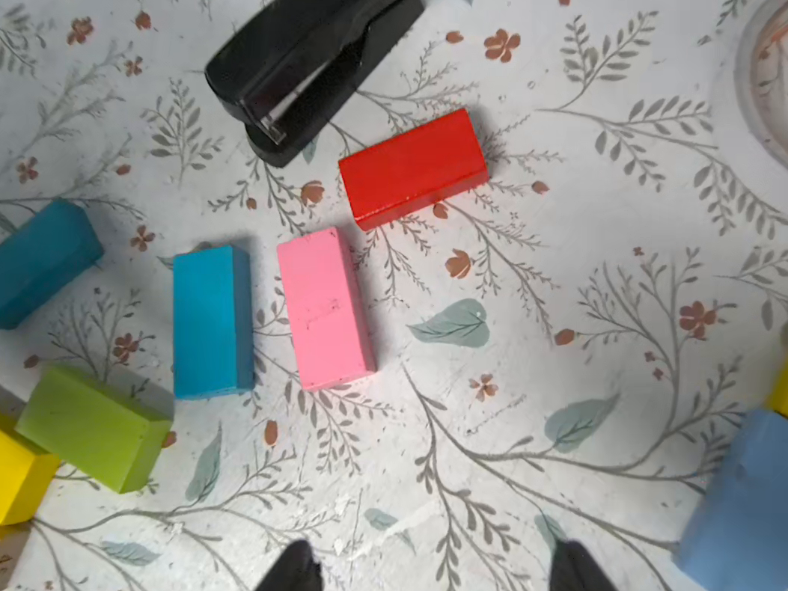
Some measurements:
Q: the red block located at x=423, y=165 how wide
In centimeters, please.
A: around 3.1 centimeters
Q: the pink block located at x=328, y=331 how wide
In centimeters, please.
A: around 3.1 centimeters
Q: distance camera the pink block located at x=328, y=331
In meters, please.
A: around 0.206 meters
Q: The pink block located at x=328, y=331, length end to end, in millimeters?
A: around 61 millimeters
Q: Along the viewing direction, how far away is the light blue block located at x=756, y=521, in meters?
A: around 0.168 meters
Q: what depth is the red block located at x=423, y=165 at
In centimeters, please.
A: around 21.5 centimeters
